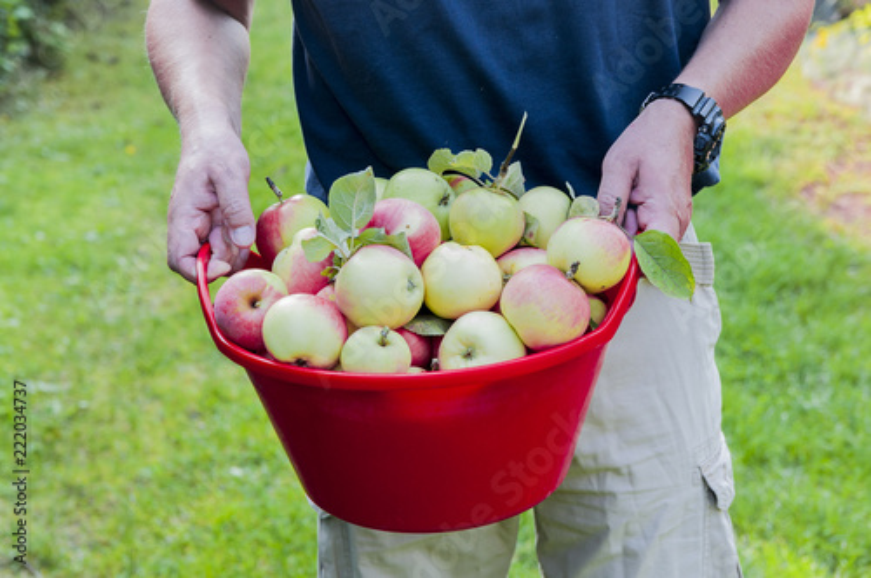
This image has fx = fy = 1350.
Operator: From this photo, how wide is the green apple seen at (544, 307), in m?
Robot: 0.073 m.
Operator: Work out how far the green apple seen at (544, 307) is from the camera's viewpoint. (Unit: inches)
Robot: 42.0 in.
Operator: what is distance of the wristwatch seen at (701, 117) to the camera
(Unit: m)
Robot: 1.237 m.
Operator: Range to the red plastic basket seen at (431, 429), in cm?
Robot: 104.9 cm.
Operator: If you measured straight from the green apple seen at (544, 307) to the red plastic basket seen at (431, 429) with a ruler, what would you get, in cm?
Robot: 13.1 cm.
